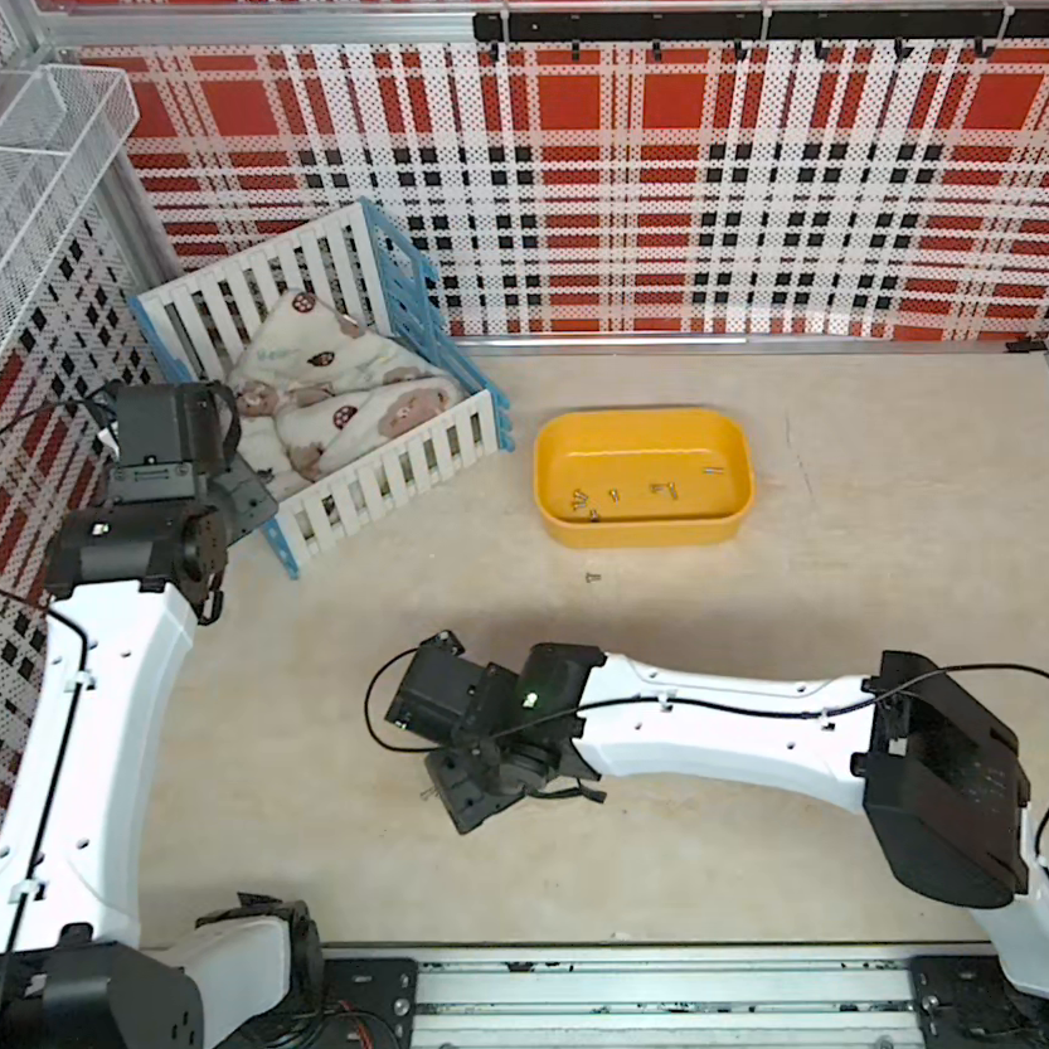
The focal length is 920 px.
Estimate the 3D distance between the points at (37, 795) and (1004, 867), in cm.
48.4
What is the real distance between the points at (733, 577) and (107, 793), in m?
0.712
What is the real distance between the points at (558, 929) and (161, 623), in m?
0.481
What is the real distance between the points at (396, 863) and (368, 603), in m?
0.267
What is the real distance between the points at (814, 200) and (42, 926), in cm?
102.6
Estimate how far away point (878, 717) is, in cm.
49.6
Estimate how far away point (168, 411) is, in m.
0.568
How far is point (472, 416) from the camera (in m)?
1.058
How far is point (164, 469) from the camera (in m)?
0.569
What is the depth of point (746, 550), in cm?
102.8
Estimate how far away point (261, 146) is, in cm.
105.1
